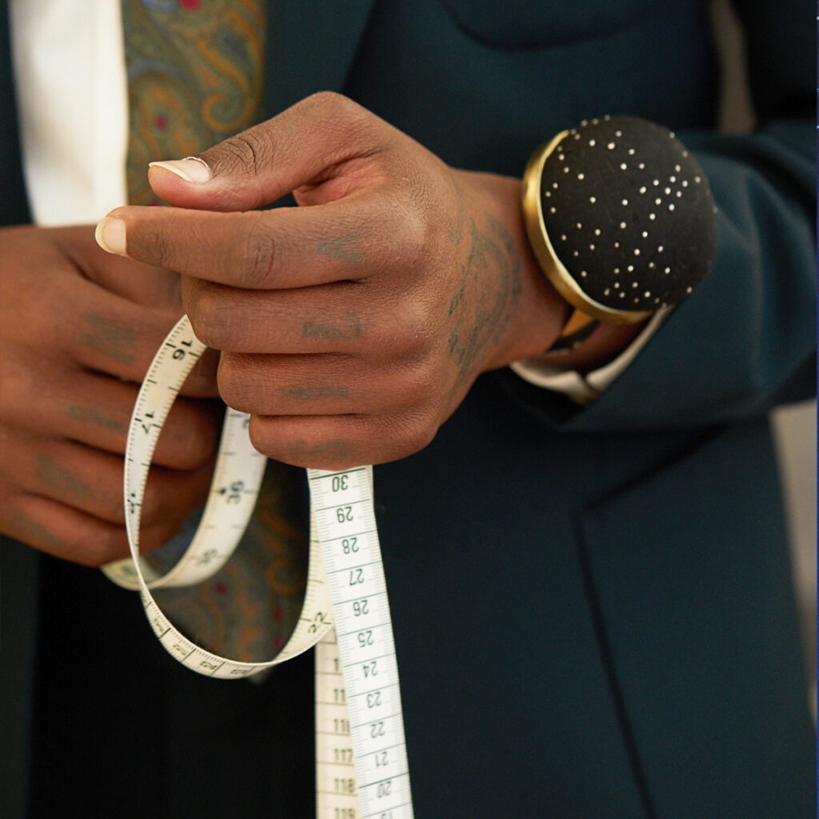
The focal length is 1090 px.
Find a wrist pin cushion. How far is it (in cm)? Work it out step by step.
Position in the image: (617, 221)
Edge pixels: (617, 322), (619, 116)
Apparent size = √((619 - 617)² + (322 - 116)²) = 206 px
Physical size ≈ 6.8 cm
Distance = focal length × physical size / apparent size = 1090 × 6.8 / 206 = 36.0 cm
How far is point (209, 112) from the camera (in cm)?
40.7
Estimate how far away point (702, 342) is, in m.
0.403
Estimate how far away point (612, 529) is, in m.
0.453
